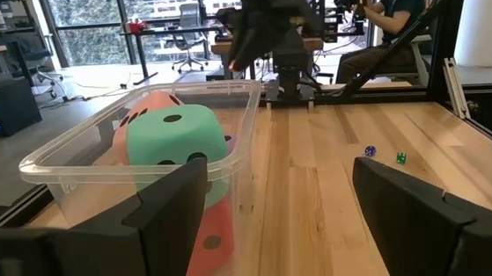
> To bring the pink die at pixel (159, 99) over to the tiny purple die at pixel (370, 149), does the robot need to move it down or up in the image?
(1) down
(2) up
1
> To put the pink die at pixel (159, 99) where the bin at pixel (83, 179) is, should it go right or left in the photo?
(1) right
(2) left
2
> camera-relative depth of the tiny purple die at pixel (370, 149) versus the bin at pixel (83, 179): farther or closer?
(1) closer
(2) farther
2
> Given that the bin at pixel (83, 179) won't move, must the tiny purple die at pixel (370, 149) go left or right to reach it?
(1) left
(2) right
1
> Is the pink die at pixel (159, 99) farther from the camera or closer to it than the bin at pixel (83, 179)?
(1) farther
(2) closer
1
> In screen terms, is the bin at pixel (83, 179) up or down from the pink die at pixel (159, 99)?
(1) up
(2) down
2
